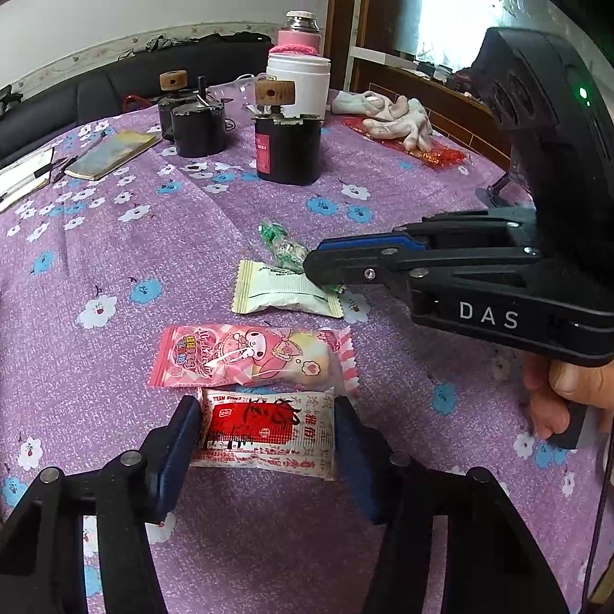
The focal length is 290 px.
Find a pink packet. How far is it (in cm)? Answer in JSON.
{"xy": [254, 354], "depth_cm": 12.8}
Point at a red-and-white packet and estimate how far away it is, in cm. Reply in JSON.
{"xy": [264, 432], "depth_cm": 10.8}
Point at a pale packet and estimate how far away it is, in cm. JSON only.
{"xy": [283, 293], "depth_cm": 15.0}
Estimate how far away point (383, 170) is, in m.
0.254
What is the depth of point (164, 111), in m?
0.264
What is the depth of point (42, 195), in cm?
24.2
